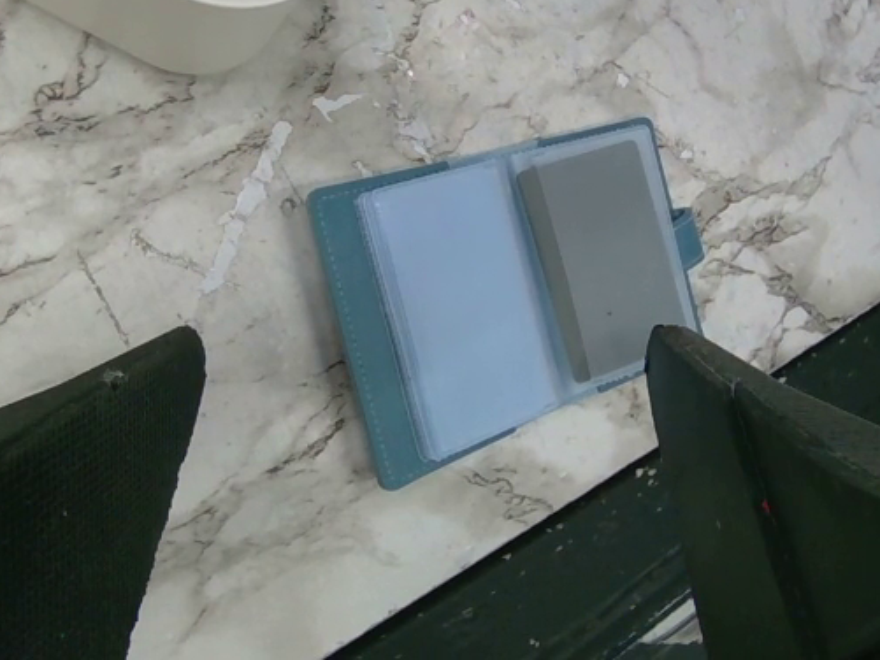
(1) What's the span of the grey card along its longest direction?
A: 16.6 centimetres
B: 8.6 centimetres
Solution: B
